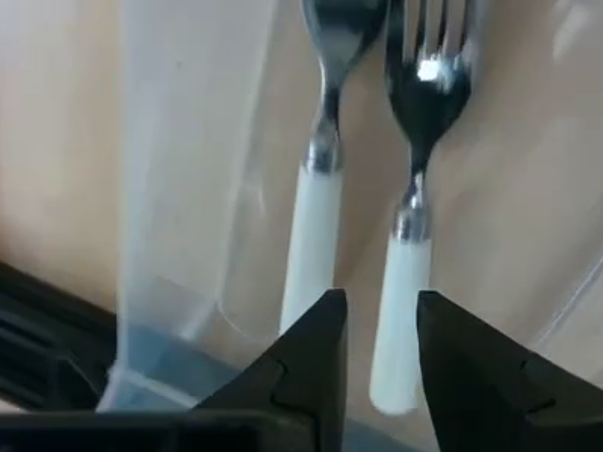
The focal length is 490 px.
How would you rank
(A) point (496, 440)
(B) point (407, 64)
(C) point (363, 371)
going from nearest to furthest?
(A) point (496, 440)
(B) point (407, 64)
(C) point (363, 371)

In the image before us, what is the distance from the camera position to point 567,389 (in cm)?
6.0

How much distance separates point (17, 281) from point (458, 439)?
20.8 centimetres

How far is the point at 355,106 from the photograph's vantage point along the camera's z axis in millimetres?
143

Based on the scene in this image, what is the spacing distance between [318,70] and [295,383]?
0.10 m

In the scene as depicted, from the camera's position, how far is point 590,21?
11.5cm

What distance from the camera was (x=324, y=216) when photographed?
149 millimetres

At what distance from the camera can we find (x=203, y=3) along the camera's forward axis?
141mm

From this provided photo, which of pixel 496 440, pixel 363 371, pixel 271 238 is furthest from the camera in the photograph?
pixel 363 371

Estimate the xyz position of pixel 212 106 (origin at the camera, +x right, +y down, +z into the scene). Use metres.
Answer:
(-0.028, -0.038, 0.157)

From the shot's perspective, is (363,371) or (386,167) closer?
(386,167)

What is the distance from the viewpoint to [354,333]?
19.2 centimetres

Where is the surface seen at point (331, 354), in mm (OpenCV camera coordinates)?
(5, 19, 74)

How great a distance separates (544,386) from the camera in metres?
0.06

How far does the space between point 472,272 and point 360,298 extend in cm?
4.2

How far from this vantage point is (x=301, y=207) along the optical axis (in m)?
0.15

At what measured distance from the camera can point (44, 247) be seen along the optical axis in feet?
0.70

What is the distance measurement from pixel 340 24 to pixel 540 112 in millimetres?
59

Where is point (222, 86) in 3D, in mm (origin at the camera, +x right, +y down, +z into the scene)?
(-24, -43, 152)

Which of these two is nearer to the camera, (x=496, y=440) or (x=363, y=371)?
(x=496, y=440)

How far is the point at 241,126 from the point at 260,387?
108 mm

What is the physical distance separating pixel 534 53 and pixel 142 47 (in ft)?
0.37
